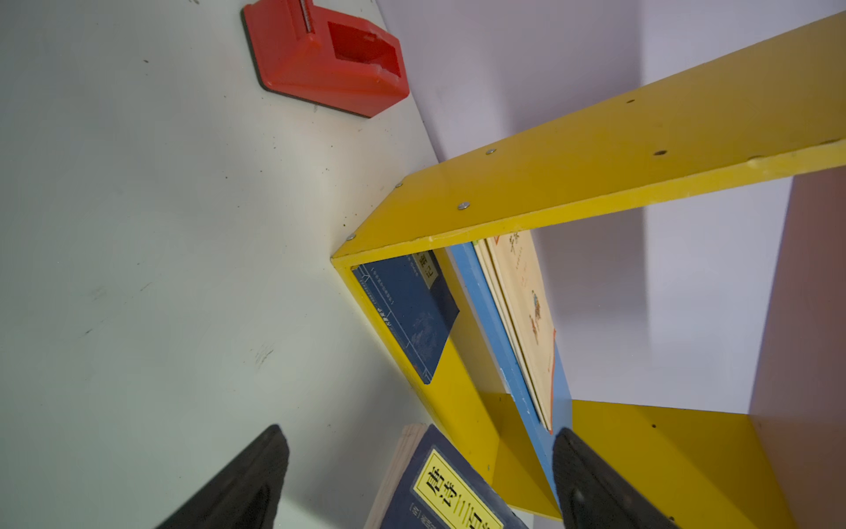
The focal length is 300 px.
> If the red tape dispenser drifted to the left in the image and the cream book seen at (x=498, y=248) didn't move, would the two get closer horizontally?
no
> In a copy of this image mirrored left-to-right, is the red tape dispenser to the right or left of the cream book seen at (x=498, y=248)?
right
